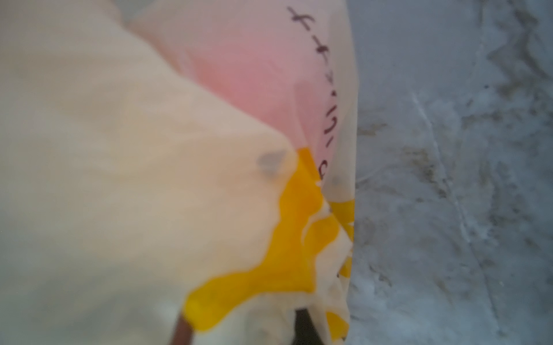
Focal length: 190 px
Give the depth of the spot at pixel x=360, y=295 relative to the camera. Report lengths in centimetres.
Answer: Maybe 12.0 centimetres.
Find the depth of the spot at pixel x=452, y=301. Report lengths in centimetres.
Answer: Maybe 11.2 centimetres.
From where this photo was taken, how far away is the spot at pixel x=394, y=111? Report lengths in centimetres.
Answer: 11.9 centimetres.
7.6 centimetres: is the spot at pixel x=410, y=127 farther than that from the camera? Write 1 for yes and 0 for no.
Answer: 1
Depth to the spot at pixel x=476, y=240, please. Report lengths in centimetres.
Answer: About 11.1 centimetres from the camera.
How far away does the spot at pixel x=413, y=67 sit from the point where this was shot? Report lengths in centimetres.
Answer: The spot at pixel x=413, y=67 sits about 11.8 centimetres away.
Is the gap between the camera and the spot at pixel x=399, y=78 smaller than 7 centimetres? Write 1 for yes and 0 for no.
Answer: 0
